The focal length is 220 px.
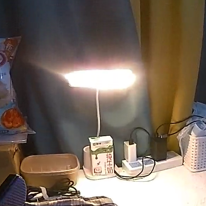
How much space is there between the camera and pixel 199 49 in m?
0.576

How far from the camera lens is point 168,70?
615mm

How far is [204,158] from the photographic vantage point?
0.587 meters

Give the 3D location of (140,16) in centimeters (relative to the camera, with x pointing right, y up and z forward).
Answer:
(10.5, 25.0, 59.1)

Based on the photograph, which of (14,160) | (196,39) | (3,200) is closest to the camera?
(3,200)

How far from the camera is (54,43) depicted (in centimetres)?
56.7

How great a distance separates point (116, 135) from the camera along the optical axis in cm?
65.6

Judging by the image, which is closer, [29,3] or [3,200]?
[3,200]

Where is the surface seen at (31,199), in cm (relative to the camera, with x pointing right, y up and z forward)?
(-18.3, -23.9, 48.8)

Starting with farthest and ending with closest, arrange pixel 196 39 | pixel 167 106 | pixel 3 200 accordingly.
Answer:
1. pixel 167 106
2. pixel 196 39
3. pixel 3 200

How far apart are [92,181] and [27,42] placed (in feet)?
1.438

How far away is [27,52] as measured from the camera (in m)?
0.588

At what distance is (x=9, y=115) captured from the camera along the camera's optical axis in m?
0.562

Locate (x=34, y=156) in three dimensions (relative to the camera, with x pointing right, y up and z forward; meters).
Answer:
(-0.211, -0.162, 0.631)

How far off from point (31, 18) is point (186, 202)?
0.626 meters

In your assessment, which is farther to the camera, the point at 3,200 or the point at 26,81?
the point at 26,81

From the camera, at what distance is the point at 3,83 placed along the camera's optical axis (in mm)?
556

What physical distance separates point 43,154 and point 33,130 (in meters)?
0.087

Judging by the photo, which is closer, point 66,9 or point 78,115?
point 66,9

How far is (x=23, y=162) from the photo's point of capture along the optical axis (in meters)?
0.588

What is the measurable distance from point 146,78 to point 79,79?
0.727 ft

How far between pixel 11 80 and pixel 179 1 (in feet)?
1.694

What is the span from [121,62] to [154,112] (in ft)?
0.662
